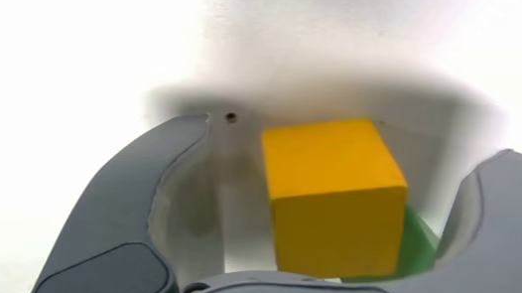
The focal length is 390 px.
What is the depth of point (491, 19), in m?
0.120
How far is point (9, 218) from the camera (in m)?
0.178
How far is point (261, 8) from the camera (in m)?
0.121
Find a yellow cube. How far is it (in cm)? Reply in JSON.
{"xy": [337, 188], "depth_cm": 11.1}
